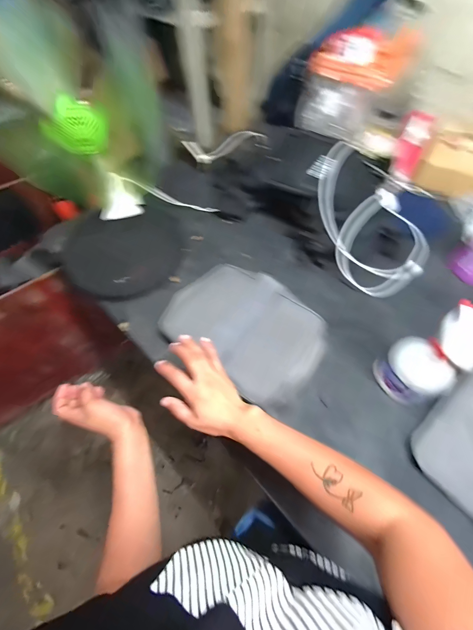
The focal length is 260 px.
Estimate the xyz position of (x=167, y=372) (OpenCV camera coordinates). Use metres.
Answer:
(-0.095, 0.080, 0.359)

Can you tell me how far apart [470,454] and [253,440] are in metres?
0.34

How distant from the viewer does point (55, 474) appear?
1.13 m

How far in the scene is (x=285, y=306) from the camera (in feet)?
1.65

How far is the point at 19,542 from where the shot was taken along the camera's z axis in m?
1.01

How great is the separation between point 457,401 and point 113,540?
0.56 metres

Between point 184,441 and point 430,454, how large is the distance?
40.95 inches

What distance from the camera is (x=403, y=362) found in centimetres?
42.7

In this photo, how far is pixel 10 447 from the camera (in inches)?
46.86

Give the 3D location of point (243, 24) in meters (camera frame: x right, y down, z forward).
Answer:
(0.025, -1.033, 0.926)

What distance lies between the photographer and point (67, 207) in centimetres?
128.6

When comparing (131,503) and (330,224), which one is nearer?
(131,503)

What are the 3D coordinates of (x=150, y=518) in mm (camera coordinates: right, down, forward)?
(-118, 280, 356)

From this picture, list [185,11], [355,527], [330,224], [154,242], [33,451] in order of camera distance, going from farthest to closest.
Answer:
[33,451] → [185,11] → [154,242] → [330,224] → [355,527]

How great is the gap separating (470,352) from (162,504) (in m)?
1.14

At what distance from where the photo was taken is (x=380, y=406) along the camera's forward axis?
0.45 metres

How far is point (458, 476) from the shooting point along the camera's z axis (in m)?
0.39

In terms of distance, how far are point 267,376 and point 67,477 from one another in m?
1.20

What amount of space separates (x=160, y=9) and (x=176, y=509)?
1.85 meters

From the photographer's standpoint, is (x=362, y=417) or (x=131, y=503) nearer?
(x=131, y=503)

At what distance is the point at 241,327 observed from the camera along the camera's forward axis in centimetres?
50.0

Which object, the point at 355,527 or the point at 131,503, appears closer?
the point at 355,527

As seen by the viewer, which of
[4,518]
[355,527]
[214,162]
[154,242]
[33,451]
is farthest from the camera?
[33,451]
